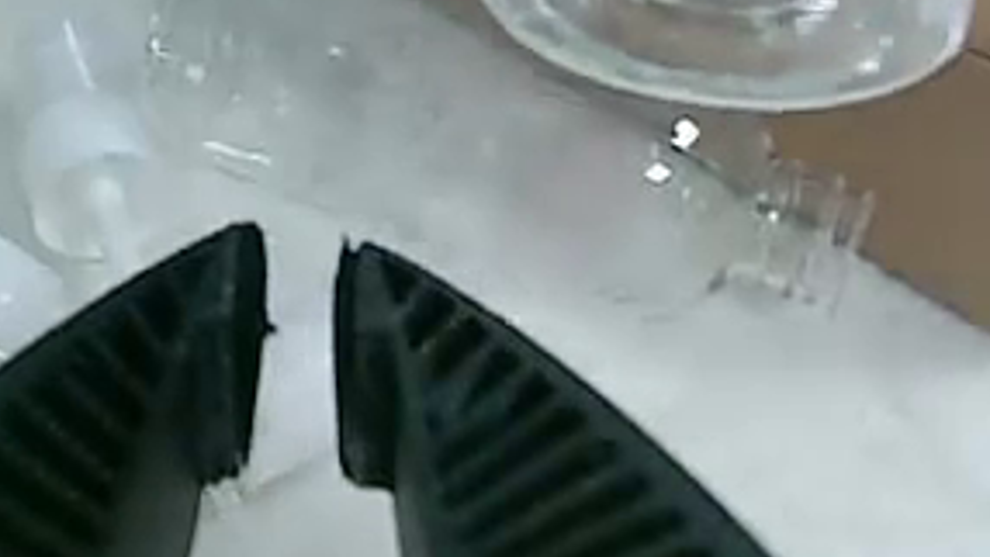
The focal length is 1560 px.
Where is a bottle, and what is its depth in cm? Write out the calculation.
Position in the image: (306, 70)
Edges: (156, 11), (835, 299)
Apparent span = √((835 - 156)² + (299 - 11)²) = 738 px
True span ≈ 14.2 cm
Depth = focal length · true span / apparent span = 1560 · 14.2 / 738 = 30.0 cm
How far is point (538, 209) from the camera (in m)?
0.28
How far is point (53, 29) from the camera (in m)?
0.31
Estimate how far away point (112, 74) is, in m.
0.30
